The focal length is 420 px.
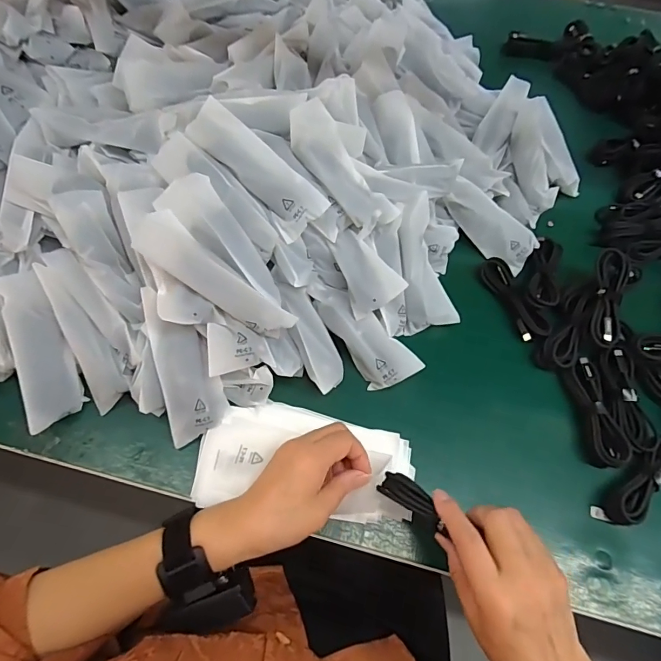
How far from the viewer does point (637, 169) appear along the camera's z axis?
590 mm

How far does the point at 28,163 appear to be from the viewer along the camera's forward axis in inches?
16.02

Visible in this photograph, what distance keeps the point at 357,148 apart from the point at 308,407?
0.28 metres

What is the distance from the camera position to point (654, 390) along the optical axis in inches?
17.81

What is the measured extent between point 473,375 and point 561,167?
0.32m

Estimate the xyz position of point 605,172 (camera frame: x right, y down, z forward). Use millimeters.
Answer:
(399, -230, 609)

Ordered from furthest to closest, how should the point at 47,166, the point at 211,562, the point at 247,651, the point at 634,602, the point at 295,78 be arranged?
the point at 295,78 > the point at 47,166 > the point at 634,602 > the point at 211,562 > the point at 247,651

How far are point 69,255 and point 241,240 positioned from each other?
0.626 feet

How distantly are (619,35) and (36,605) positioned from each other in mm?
1137

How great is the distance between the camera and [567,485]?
16.28 inches

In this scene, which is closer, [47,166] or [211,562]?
[211,562]

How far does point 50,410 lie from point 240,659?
28.8 cm

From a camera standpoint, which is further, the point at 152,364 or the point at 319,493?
the point at 152,364

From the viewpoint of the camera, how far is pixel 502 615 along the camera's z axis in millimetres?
283

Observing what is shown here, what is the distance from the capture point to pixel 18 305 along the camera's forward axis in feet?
1.34

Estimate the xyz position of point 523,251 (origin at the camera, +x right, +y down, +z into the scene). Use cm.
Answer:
(23.9, -9.7, 51.9)

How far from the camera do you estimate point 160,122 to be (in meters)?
0.44

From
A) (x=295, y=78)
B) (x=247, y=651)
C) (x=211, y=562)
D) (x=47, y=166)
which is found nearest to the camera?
(x=247, y=651)

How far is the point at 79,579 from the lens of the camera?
1.003ft

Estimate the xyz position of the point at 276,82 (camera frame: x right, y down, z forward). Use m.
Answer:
(-0.062, -0.284, 0.481)

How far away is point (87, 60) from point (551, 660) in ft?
2.42

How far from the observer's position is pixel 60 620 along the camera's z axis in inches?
11.42
